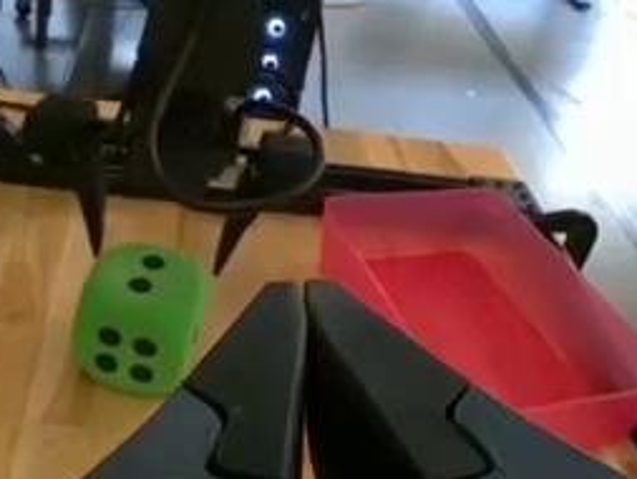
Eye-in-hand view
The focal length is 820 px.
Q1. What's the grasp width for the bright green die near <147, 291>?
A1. 8.0 cm

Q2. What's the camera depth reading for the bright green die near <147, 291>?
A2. 55.5 cm

